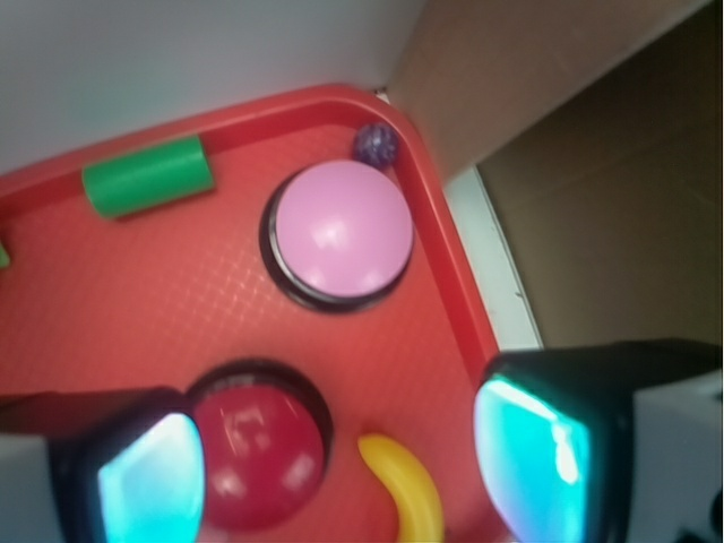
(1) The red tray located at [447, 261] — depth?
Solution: approximately 218 mm
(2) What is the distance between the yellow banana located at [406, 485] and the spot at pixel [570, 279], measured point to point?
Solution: approximately 145 mm
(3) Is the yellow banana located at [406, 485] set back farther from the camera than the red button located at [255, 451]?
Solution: yes
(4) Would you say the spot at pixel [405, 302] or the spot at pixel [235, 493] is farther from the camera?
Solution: the spot at pixel [405, 302]
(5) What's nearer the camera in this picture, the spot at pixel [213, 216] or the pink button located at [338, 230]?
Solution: the pink button located at [338, 230]
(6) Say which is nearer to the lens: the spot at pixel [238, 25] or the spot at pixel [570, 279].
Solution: the spot at pixel [238, 25]
